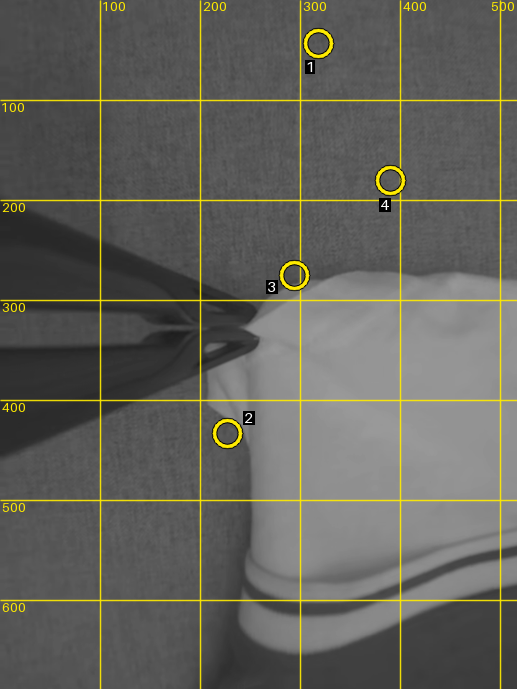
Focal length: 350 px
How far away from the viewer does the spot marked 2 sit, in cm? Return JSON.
{"result_cm": 11.3}
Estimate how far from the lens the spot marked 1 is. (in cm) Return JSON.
{"result_cm": 9.9}
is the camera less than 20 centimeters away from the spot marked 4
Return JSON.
{"result": true}
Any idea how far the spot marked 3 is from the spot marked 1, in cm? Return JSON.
{"result_cm": 7.3}
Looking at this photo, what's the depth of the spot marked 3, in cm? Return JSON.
{"result_cm": 10.7}
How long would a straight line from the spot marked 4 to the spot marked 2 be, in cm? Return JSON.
{"result_cm": 9.5}
